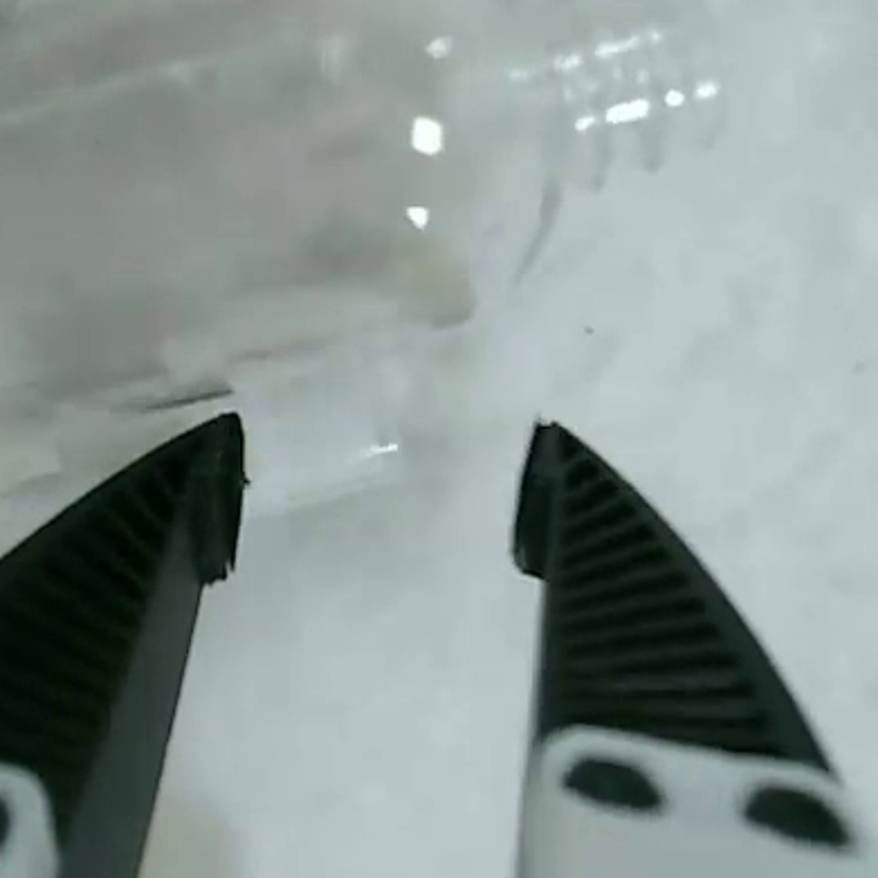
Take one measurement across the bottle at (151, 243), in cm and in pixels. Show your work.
Real span ≈ 5.5 cm
Edges: (86, 12), (197, 405)
Apparent span = √((197 - 86)² + (405 - 12)²) = 408 px
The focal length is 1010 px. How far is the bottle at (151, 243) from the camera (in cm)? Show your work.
Depth = focal length × real span / apparent span = 1010 × 5.5 / 408 = 13.6 cm
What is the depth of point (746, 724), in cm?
8.4
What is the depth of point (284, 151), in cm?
12.9
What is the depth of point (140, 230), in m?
0.13
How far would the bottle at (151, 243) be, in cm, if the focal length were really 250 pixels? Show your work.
Depth = focal length × real span / apparent span = 250 × 5.5 / 408 = 3.4 cm
